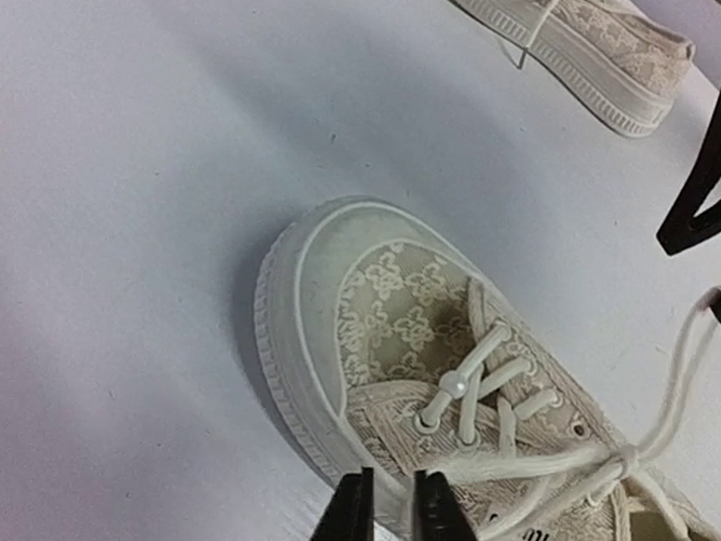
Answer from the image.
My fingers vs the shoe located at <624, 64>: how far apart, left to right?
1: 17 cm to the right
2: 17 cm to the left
1

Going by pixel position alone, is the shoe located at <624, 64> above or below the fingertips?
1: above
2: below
1

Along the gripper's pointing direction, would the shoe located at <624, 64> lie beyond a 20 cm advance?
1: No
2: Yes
2

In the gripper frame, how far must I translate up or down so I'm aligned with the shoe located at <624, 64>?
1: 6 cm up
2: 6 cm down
1

